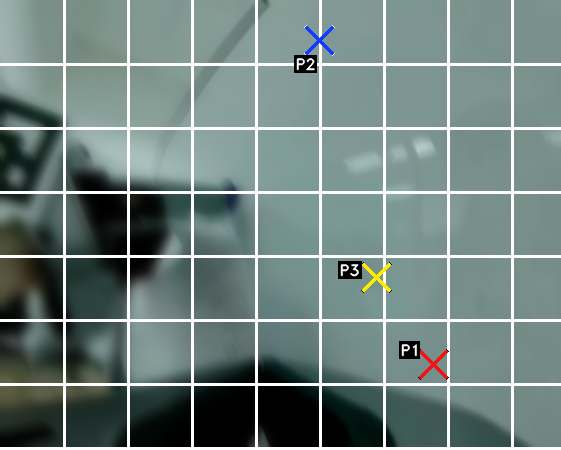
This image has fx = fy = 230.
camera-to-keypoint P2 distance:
19 centimetres
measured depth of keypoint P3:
10 centimetres
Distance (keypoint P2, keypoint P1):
26 centimetres
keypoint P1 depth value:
7 centimetres
